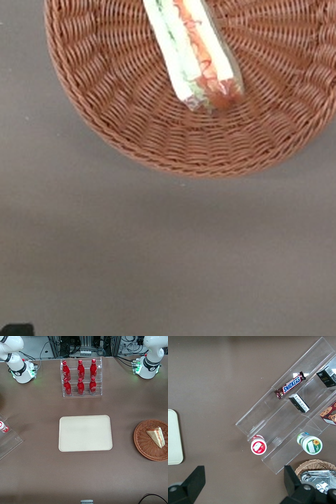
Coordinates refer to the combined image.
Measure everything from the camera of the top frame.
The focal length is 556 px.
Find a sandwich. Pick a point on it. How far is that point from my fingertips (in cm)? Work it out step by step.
Where the fingertips would meet: at (202, 333), depth ≈ 16.3 cm
Sandwich: at (190, 36), depth ≈ 46.9 cm
Forward = object depth - fingertip depth = 46.9 - 16.3 = 30.6 cm
Right of the fingertips ≈ -3.3 cm
Down from the fingertips ≈ -15.4 cm
Straight-line distance = sqrt(forward^2 + right^2 + down^2) = sqrt(30.6^2 + (-3.3)^2 + (-15.4)^2) = 34.4 cm
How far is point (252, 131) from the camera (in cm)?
56.9
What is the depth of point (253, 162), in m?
0.545
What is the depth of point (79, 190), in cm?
61.3
